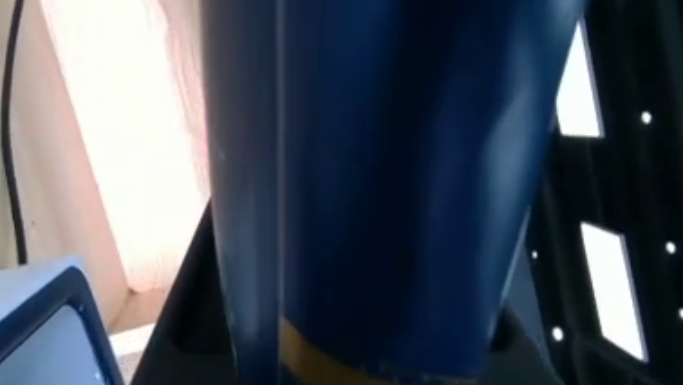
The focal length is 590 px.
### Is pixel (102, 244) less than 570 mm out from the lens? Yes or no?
yes

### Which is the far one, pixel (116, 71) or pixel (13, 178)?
pixel (116, 71)

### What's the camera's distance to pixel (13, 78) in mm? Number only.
371

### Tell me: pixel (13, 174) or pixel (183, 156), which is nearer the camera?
pixel (13, 174)

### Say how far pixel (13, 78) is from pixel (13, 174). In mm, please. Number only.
86

